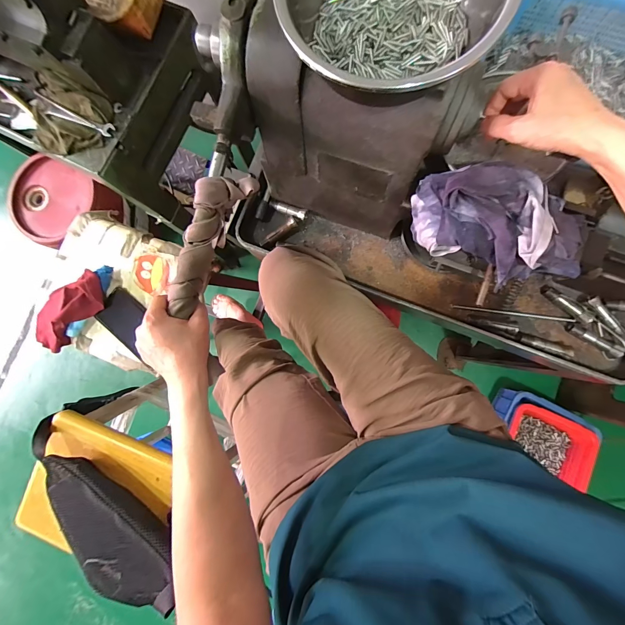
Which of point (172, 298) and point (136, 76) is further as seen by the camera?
point (136, 76)

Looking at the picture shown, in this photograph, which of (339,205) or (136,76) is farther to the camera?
(136,76)

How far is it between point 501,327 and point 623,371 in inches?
7.62

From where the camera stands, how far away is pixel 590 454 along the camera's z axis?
36.86 inches

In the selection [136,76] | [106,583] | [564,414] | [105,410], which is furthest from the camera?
[564,414]

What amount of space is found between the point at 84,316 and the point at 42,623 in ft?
4.967

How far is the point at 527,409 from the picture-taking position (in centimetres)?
100.5

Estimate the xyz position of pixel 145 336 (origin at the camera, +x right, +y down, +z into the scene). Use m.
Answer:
(-0.182, 0.026, 0.344)

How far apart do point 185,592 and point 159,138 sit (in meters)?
0.766

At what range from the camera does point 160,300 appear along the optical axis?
35.7 centimetres

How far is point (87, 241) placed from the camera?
617mm

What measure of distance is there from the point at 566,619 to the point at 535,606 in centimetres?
1.4

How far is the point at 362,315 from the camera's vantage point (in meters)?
0.410

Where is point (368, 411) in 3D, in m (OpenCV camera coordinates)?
(0.073, 0.130, 0.413)

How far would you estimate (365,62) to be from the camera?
0.932 feet

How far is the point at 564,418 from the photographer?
3.251 feet

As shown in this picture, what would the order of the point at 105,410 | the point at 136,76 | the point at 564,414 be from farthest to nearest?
1. the point at 564,414
2. the point at 105,410
3. the point at 136,76

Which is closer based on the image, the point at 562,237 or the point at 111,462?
the point at 562,237

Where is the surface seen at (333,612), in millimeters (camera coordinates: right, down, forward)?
(15, 217, 228)

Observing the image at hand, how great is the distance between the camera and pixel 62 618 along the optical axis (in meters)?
1.238

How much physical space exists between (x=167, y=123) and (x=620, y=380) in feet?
3.093

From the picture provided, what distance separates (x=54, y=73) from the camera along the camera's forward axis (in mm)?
578

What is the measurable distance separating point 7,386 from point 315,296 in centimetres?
169.2
